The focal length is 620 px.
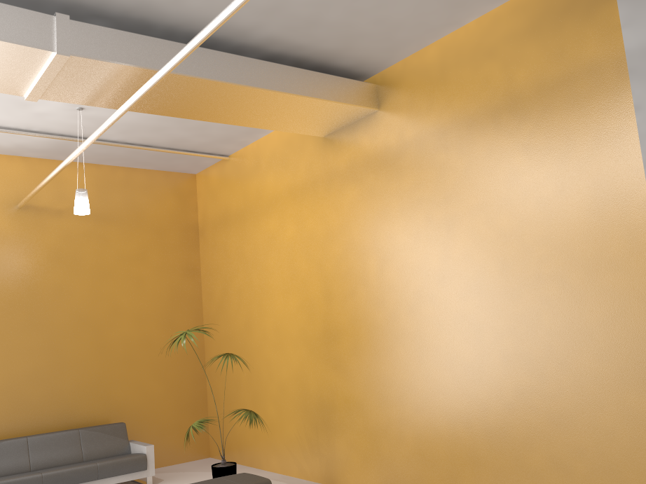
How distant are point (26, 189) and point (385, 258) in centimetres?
521

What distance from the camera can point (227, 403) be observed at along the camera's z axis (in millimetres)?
9168

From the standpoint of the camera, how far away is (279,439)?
8067 millimetres

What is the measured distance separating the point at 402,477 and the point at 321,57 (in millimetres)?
4329

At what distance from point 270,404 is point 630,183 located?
211 inches

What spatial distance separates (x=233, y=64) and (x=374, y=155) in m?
1.90

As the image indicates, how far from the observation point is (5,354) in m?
8.04

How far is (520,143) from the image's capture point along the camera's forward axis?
532cm

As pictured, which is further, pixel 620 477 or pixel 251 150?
pixel 251 150

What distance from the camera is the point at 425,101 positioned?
6.21 meters

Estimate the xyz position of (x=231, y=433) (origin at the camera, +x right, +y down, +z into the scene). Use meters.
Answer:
(-1.33, 2.79, 9.05)

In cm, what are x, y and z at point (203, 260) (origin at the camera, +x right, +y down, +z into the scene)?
(-191, 30, 990)

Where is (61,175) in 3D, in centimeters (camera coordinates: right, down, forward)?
(-376, -96, 885)

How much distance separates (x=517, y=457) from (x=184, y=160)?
633cm

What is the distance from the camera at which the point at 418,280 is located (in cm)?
622

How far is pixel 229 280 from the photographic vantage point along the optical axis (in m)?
9.22

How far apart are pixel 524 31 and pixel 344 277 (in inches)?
126

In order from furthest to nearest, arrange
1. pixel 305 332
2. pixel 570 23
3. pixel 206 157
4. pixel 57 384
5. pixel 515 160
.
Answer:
pixel 206 157, pixel 57 384, pixel 305 332, pixel 515 160, pixel 570 23

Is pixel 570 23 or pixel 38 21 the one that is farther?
pixel 570 23

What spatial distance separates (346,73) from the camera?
22.0 feet

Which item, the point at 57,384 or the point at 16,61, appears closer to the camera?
the point at 16,61

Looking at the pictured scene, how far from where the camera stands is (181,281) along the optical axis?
383 inches

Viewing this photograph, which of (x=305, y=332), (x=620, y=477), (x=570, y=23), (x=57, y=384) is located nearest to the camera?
(x=620, y=477)
